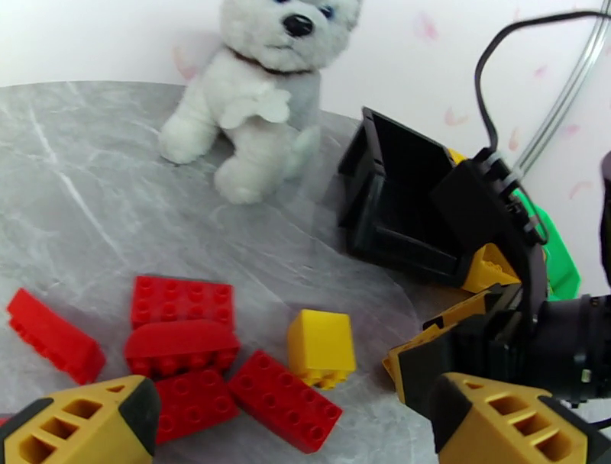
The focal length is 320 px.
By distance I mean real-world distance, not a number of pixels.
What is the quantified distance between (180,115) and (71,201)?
129 millimetres

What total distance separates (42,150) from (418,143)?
422mm

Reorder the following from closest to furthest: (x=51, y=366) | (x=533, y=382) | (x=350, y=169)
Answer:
(x=533, y=382), (x=51, y=366), (x=350, y=169)

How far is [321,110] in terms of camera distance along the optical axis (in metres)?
0.48

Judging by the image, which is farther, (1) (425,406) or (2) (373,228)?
(2) (373,228)

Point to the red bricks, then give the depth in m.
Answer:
(184, 343), 0.152 m

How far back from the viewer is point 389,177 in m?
0.39

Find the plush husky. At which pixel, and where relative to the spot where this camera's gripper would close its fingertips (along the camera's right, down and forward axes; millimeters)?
(260, 100), offset (-29, -150, 129)

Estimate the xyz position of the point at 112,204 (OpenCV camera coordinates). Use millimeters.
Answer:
(-151, -29, 230)

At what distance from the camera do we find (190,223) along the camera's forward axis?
0.25 meters

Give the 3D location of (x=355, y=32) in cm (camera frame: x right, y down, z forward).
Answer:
(8.7, -30.3, 38.9)

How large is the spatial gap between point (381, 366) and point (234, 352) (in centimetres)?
11.4

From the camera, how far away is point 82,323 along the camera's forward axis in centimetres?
16.2

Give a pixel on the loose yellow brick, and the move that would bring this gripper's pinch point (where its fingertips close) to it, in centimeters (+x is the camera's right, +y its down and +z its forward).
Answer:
[321,347], offset (1.2, 1.4, 8.8)

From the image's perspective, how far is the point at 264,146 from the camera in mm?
249

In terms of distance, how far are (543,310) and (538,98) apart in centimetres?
68.6

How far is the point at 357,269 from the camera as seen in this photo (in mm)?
275

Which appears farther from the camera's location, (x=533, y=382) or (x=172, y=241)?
(x=172, y=241)

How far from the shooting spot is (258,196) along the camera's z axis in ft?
0.89

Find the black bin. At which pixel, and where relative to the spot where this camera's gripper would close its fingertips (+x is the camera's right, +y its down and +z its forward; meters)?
(397, 191), offset (0.124, -0.108, 0.295)

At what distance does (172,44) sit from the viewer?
34.9 centimetres
